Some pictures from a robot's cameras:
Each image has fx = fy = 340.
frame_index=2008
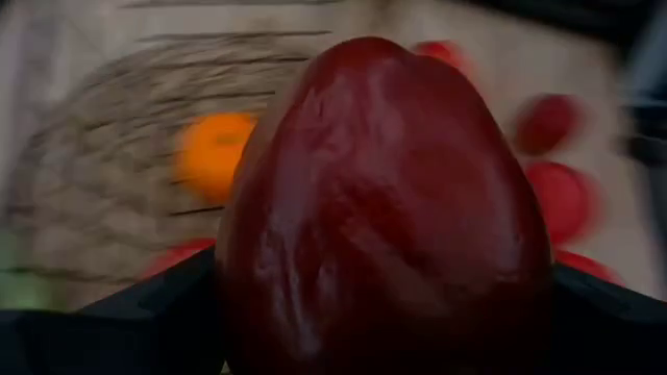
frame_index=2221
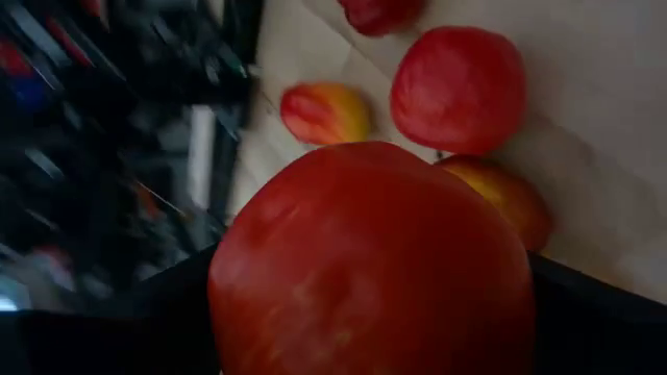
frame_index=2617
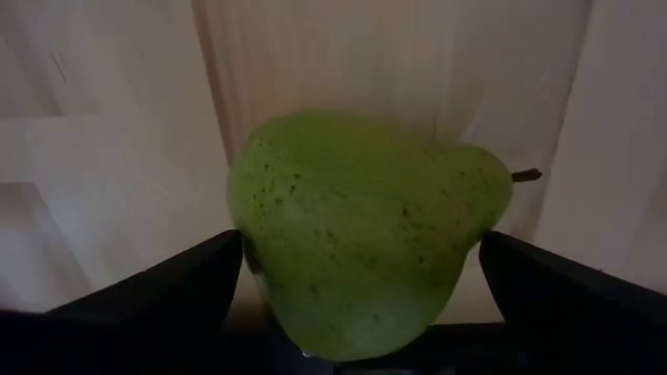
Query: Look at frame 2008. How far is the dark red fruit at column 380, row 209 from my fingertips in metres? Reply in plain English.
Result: Measured at the fingertips, my distance to the dark red fruit at column 380, row 209 is 0.050 m.
